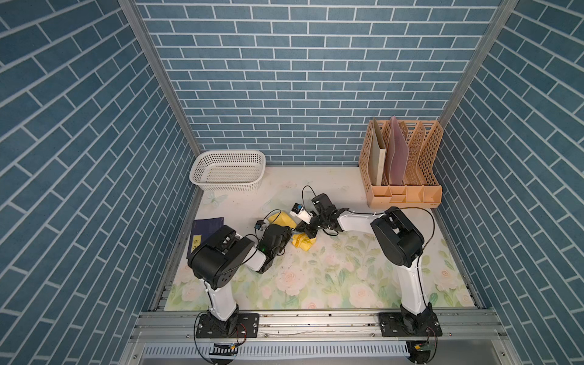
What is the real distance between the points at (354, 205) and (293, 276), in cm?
43.4
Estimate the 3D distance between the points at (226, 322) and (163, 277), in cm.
43.8
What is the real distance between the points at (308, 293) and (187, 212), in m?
0.697
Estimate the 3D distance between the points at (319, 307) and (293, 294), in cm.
10.3
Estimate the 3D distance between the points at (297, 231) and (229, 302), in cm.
41.1
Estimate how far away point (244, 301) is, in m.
0.803
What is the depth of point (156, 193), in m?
0.854
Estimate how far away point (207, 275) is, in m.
0.482
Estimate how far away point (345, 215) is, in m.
0.722
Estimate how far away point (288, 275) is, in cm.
86.2
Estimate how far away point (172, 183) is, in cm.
96.7
